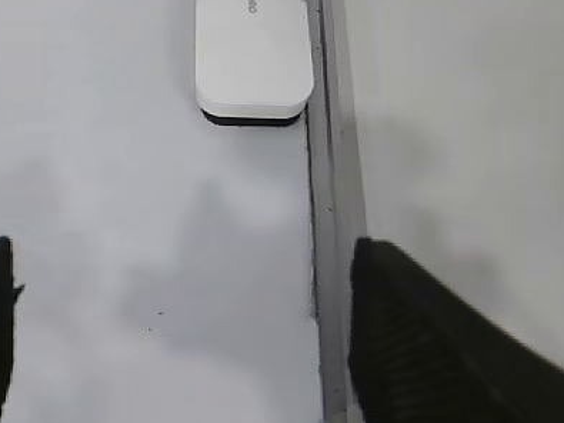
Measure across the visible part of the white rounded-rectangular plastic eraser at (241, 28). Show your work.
True size ≈ 6.0 cm
Opposite edges: (196, 28), (307, 28)
Size in pixels = 307 - 196 = 111 px
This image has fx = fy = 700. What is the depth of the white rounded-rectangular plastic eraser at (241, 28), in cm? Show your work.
Distance from the camera = focal length * true size / size in pixels = 700 * 6.0 / 111 = 37.8 cm
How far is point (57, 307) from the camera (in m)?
0.315
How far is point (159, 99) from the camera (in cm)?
38.6
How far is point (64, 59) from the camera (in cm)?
40.0
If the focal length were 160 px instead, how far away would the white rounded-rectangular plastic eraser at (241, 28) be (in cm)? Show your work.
Distance from the camera = focal length * true size / size in pixels = 160 * 6.0 / 111 = 8.6 cm
